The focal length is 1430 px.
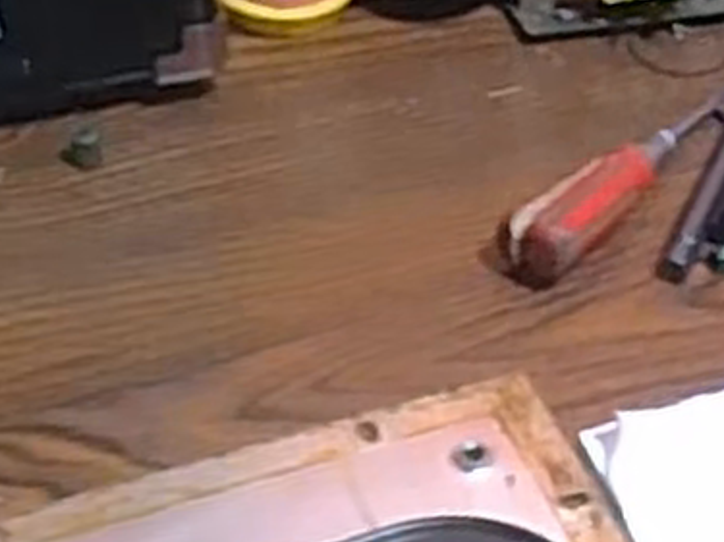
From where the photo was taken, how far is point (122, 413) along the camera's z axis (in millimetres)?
407

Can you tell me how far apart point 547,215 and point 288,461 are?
0.354ft

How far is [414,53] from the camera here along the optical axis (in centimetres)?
53.6

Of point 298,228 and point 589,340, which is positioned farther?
point 298,228

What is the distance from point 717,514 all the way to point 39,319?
201 millimetres

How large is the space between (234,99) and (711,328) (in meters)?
0.19

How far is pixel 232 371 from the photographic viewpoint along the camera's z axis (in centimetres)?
42.0

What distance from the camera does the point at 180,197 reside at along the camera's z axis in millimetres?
475

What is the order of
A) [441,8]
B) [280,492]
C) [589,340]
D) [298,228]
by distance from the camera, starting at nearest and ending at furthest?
[280,492], [589,340], [298,228], [441,8]

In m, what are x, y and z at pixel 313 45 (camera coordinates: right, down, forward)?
(-0.018, -0.085, 0.539)

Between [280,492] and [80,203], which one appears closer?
[280,492]

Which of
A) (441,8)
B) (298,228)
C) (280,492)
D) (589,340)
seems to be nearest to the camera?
(280,492)

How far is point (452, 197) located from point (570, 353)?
0.272 ft

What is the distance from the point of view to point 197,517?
14.92 inches

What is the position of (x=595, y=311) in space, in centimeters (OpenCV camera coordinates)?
(7.1, 1.3, 43.5)

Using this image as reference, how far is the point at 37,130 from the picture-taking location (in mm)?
491

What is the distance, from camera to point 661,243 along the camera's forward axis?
0.45 metres

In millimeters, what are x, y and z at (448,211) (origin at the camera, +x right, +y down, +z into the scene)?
(29, -20, 475)

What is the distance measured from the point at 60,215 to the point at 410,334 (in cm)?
11.9

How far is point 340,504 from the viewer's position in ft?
1.25

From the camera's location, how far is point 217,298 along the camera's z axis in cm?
44.3

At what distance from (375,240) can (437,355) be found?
55mm

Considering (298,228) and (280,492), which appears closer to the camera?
(280,492)
